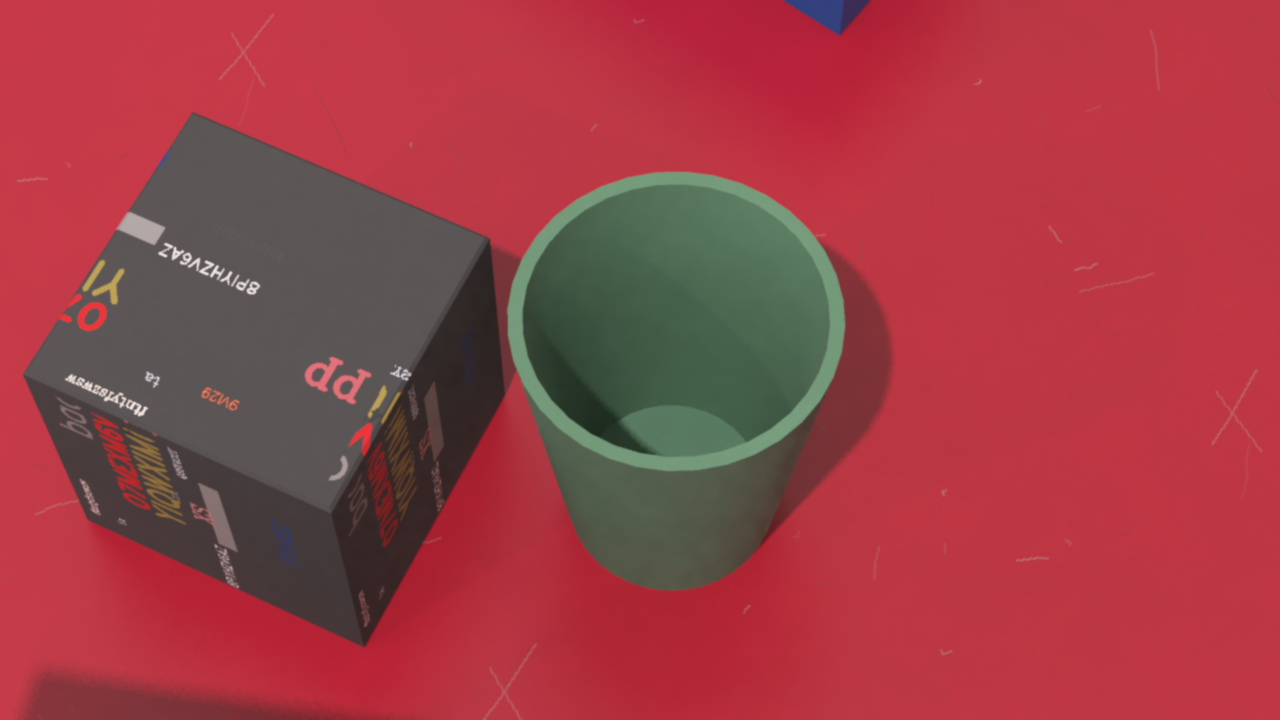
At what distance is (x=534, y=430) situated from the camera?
2.099 ft

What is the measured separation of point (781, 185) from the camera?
66.9cm

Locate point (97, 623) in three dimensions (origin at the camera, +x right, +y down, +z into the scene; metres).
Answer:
(-0.122, 0.059, 0.618)

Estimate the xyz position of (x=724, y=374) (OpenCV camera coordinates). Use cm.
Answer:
(1.9, 0.3, 62.1)

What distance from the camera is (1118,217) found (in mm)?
666

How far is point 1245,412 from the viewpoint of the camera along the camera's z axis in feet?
2.107

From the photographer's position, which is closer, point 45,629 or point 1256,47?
point 45,629

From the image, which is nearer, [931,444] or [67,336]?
[67,336]

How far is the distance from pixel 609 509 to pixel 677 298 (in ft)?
0.179

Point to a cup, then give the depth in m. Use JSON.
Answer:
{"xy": [674, 367], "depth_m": 0.625}

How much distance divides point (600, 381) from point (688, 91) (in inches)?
3.84

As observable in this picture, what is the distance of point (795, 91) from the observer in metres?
0.681

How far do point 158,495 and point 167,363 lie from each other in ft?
0.130

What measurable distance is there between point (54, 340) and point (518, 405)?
121mm

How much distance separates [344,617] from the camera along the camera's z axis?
23.71 inches

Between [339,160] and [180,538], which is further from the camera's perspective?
[339,160]

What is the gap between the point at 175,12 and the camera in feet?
2.269

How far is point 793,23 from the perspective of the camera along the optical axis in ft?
2.265
